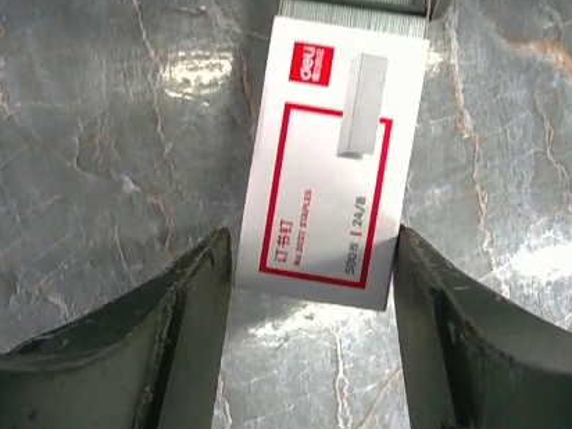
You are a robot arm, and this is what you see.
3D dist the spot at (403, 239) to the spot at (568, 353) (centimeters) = 6.8
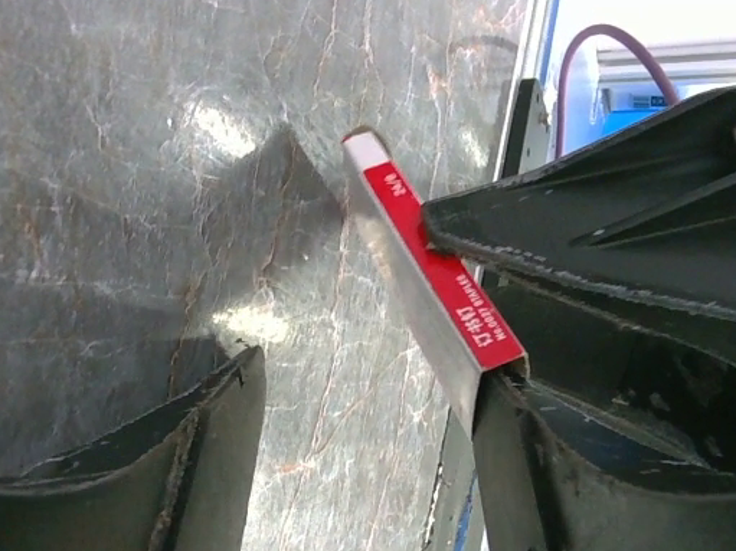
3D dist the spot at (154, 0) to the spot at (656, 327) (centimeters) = 12.2
